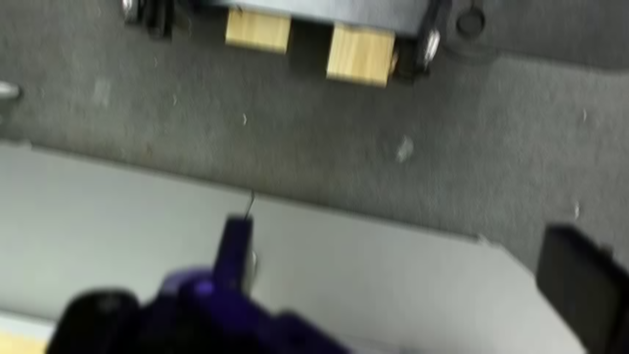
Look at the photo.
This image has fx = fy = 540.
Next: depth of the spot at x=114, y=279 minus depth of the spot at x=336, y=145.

-71 cm

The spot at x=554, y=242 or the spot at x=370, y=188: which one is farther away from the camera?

the spot at x=370, y=188

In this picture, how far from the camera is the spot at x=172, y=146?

138 cm

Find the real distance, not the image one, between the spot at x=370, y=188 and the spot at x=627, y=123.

66 cm

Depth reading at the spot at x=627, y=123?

141 cm

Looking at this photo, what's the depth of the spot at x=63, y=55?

134 cm

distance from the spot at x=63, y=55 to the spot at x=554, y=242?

141 cm

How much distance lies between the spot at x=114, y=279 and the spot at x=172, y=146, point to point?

74 cm

